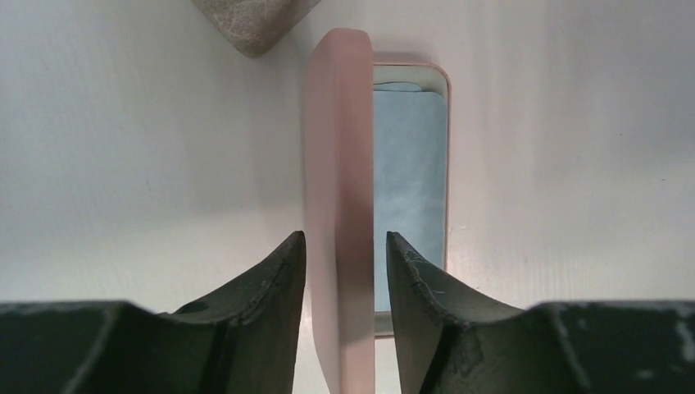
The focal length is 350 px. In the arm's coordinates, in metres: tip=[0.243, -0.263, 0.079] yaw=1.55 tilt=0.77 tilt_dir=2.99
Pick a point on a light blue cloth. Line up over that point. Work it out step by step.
Light blue cloth: pixel (409, 108)
Where the gripper would land: (345, 241)
Offset right in the image ≈ 0.047 m
Offset up in the image ≈ 0.064 m
Image right, in the arm's axes = (cos(yaw), sin(yaw)) = (cos(1.55), sin(1.55)) = (0.021, 1.000)
Image up, in the arm's axes = (-sin(yaw), cos(yaw)) = (-1.000, 0.021)
Move = offset right * image right + offset up * image up = 0.047 * (0.021, 1.000) + 0.064 * (-1.000, 0.021) = (-0.063, 0.048) m
New position = tip + move = (0.243, -0.263) + (-0.063, 0.048) = (0.180, -0.215) m
Length of the move = sqrt((-0.063)^2 + 0.048^2) = 0.079 m
Lined up already (within 0.02 m)? 0.079 >= 0.02, so no
